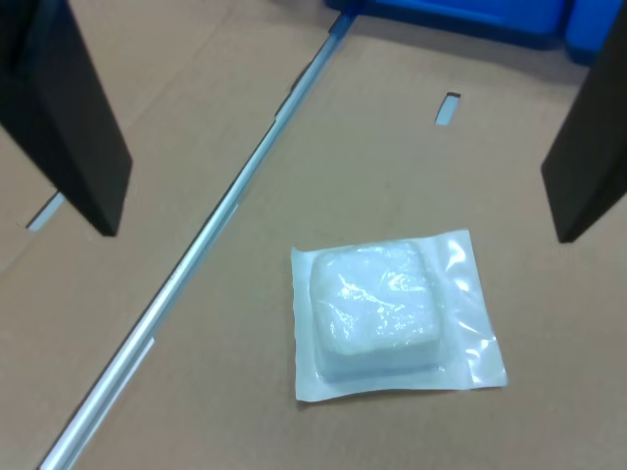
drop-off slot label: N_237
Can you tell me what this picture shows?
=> A puffy white sealed packet lies on a tan surface beside a long metallic strip, with two dark gripper fingers at the sides and something blue at the top.
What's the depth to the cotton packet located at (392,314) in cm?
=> 24.0
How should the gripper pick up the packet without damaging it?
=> Close the fingers gently on the raised middle part so the wrapping isn't torn or crushed.
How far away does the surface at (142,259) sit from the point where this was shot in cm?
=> 29.3
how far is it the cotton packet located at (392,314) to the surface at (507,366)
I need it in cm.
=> 5.6
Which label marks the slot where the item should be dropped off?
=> N_237
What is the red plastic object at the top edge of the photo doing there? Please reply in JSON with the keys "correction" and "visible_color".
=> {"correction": "The object at the top edge is not red; it is blue, and it is just sitting there partly out of view.", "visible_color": "blue"}
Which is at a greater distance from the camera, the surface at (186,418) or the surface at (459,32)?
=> surface at (459,32)
